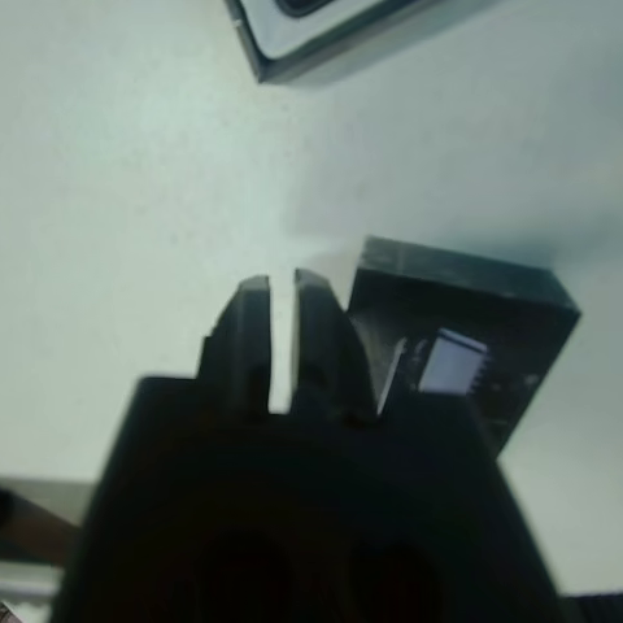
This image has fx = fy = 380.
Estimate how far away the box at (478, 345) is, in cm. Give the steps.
Real size ≈ 5.2 cm
Edge pixels: (349, 306), (549, 367)
Apparent size = sqrt((549 - 349)^2 + (367 - 306)^2) = 209 px
Depth = focal length * real size / apparent size = 380 * 5.2 / 209 = 9.5 cm
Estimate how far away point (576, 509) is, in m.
0.15
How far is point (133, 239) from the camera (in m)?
0.15
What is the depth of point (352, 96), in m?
0.10
